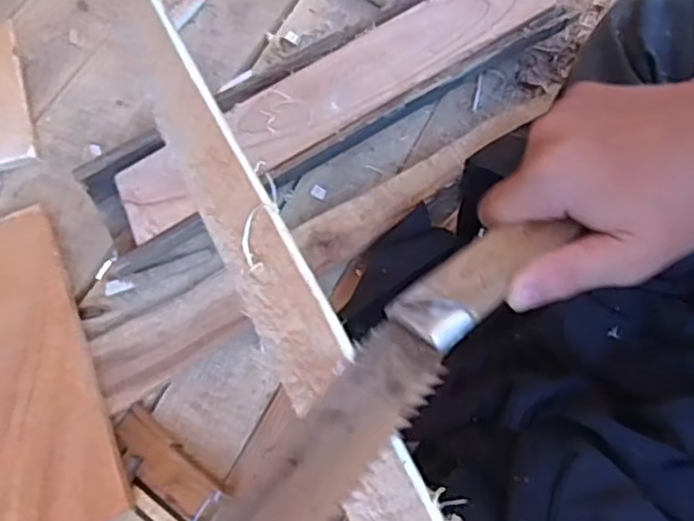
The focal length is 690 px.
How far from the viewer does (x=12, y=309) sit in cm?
52.4

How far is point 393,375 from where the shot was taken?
25.5cm

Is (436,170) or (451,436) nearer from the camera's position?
(451,436)

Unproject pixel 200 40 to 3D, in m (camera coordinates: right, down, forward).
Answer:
(-0.132, -0.200, 0.610)

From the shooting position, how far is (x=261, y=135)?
0.524 m

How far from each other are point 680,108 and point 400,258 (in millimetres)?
258

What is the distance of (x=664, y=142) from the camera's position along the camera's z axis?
268 mm

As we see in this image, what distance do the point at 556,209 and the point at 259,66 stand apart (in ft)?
1.308

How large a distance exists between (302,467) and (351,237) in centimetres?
31.7

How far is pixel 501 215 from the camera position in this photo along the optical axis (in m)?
0.296

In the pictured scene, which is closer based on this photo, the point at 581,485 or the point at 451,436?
the point at 581,485

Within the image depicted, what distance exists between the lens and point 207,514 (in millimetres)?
483

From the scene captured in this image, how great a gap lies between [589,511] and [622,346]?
0.097 m

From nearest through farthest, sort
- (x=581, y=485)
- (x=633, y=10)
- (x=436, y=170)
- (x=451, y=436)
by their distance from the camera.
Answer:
1. (x=581, y=485)
2. (x=451, y=436)
3. (x=633, y=10)
4. (x=436, y=170)

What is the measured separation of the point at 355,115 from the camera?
1.738 ft

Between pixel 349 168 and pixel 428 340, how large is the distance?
0.336 m

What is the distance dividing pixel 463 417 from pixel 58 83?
461mm

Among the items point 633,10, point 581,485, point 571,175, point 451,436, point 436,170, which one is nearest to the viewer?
point 571,175

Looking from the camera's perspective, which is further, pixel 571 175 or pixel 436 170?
pixel 436 170

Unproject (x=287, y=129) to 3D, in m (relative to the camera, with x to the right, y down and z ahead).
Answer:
(-0.045, -0.102, 0.525)

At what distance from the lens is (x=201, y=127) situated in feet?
1.038

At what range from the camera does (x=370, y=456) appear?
234 mm

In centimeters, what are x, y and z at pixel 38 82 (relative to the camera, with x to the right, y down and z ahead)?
(-27.0, -15.8, 60.8)
